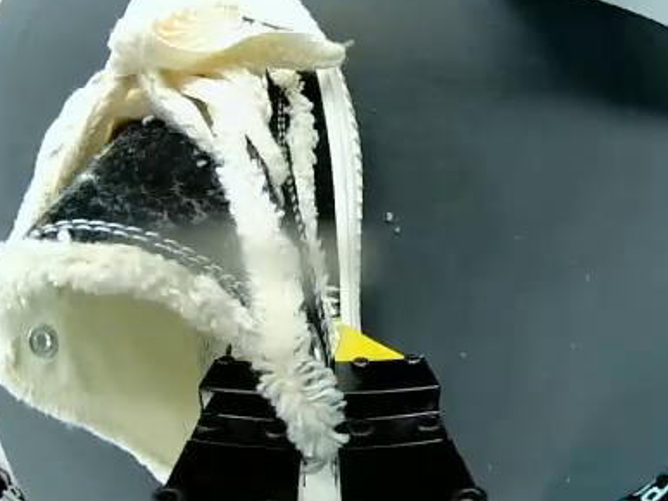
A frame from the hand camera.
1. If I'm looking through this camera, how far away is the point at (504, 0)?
0.152 metres.
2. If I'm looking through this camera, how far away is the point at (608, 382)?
0.167 metres.
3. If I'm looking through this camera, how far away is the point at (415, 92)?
0.158 metres.
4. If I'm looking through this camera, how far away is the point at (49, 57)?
0.160 metres.
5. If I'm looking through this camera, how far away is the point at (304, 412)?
0.076 metres.
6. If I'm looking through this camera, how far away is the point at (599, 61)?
0.153 metres.
